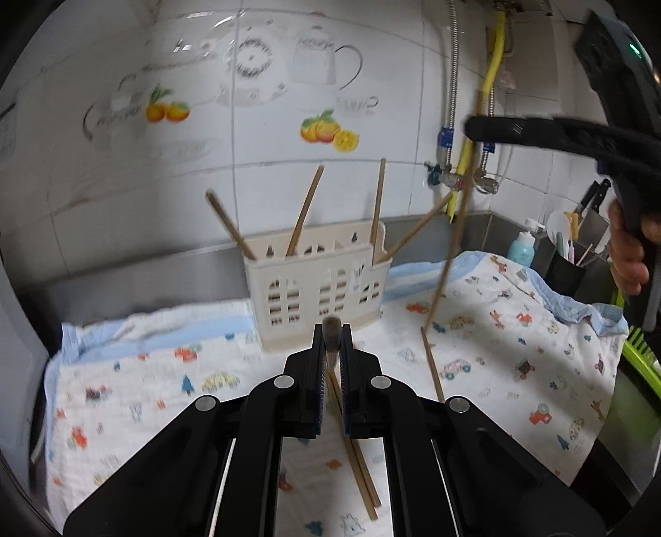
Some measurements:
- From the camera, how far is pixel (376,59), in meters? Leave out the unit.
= 0.312
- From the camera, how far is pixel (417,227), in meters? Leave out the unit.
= 0.292
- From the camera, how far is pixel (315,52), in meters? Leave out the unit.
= 0.274
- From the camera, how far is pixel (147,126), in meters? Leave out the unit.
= 0.232
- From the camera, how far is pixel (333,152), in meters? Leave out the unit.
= 0.373
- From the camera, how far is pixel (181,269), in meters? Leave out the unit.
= 0.325
